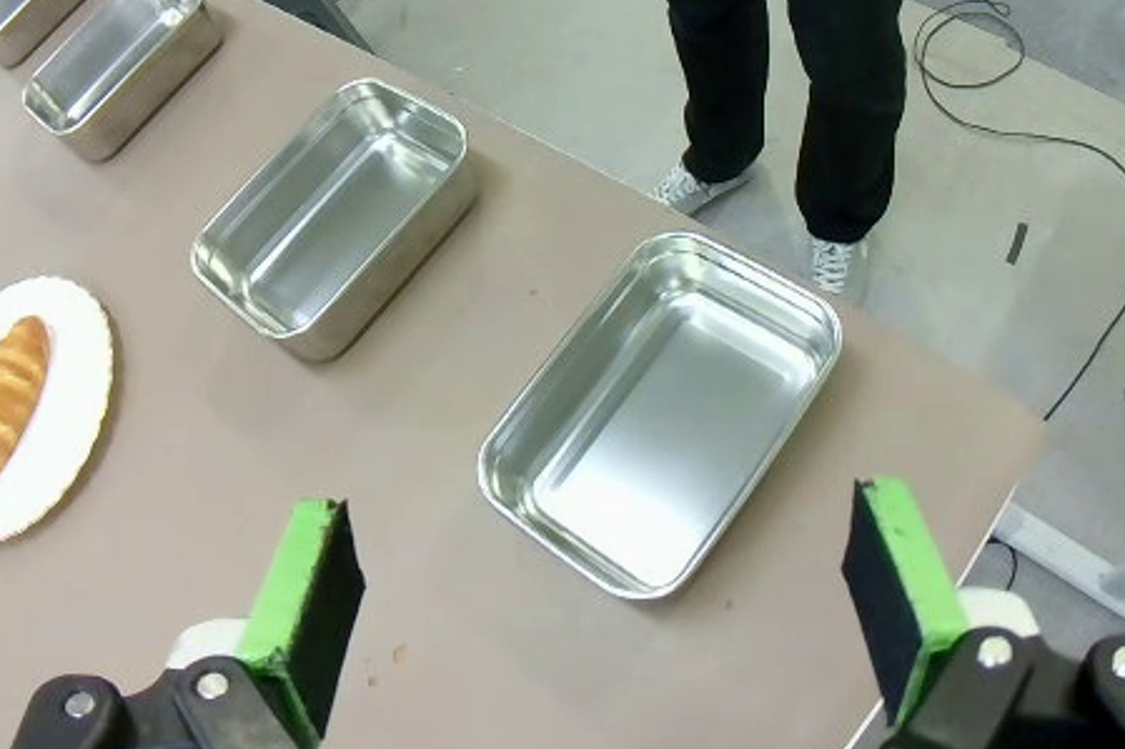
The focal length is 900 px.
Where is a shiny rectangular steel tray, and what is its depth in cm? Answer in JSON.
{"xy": [645, 432], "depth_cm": 50.5}
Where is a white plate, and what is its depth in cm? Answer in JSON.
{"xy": [66, 422], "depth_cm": 58.3}
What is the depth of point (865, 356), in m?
0.495
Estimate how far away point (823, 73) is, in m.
1.140
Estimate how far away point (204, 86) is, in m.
0.746
